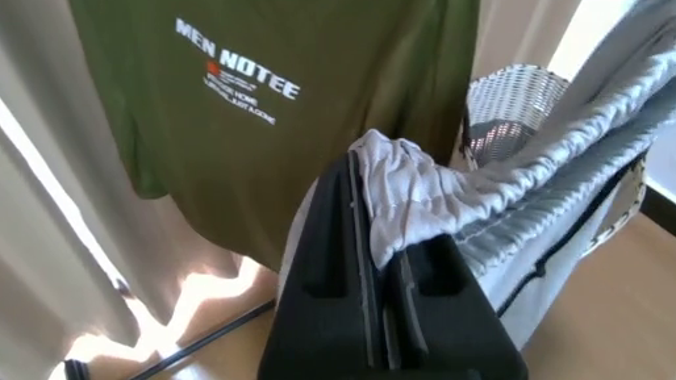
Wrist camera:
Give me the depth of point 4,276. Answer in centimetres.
Roughly 68 cm
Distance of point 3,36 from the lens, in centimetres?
Roughly 40 cm
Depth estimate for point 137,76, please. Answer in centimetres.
Roughly 46 cm
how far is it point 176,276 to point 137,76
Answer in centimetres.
Roughly 59 cm
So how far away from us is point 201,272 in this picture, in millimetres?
Roughly 1004 mm
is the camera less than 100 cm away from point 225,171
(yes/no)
Yes
